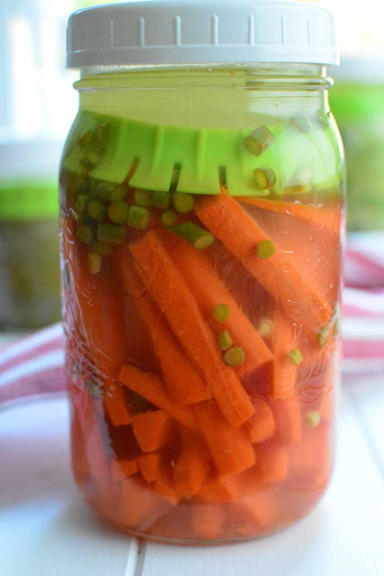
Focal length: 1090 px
### please estimate depth for the carrot stick at (190, 326)
a. 16.5 centimetres
b. 24.2 centimetres
c. 52.5 centimetres
d. 35.7 centimetres
d

### Report the depth value at the green silicone lid at (201, 154).
a. 35.1 centimetres
b. 20.0 centimetres
a

### If you measured straight from the green silicone lid at (201, 154) to the carrot stick at (190, 326) with a ruler, what would you get?
a. 2.9 centimetres
b. 5.6 centimetres
b

### Guess how far the spot at (120, 107) is from the lens.
a. 63.5 centimetres
b. 110.3 centimetres
c. 36.5 centimetres
d. 191.7 centimetres
c

### How far does the camera sit from the spot at (274, 12)?
a. 16.5 centimetres
b. 3.9 centimetres
c. 8.0 centimetres
d. 34.1 centimetres
d

